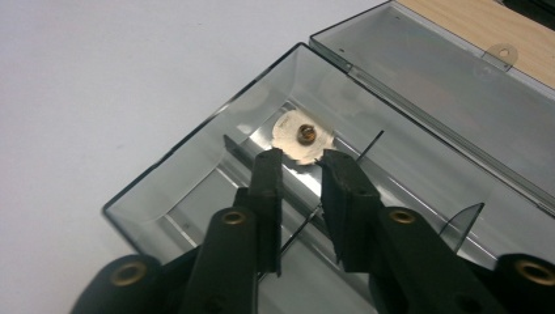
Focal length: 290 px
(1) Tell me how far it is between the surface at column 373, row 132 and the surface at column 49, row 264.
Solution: approx 7.5 in
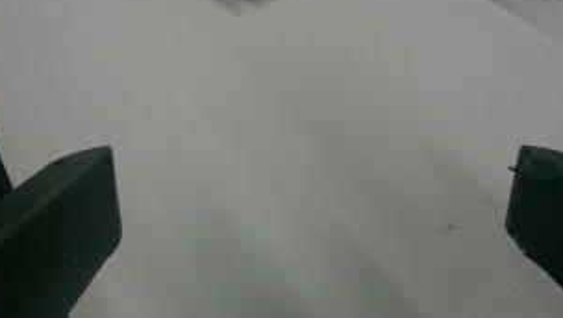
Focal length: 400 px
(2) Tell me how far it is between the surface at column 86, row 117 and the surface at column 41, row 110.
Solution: approx 0.9 in
